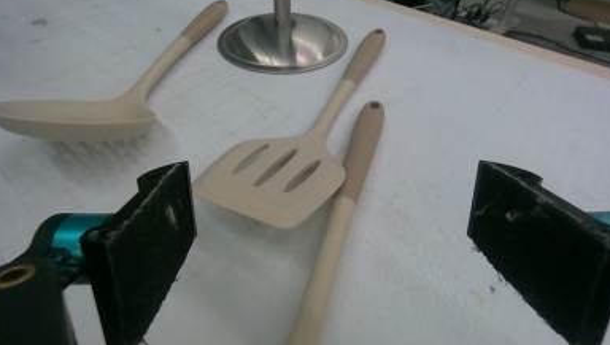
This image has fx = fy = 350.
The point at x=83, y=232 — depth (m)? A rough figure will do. Roughly 0.07 m.
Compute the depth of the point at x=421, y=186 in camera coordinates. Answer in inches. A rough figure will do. Maybe 10 in.
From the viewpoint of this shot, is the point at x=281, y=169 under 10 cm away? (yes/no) no
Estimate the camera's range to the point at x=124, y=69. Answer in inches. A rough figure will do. Its depth is about 14 in.
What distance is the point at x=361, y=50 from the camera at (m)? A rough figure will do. Its depth is about 0.35 m.
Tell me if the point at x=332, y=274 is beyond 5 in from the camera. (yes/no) yes
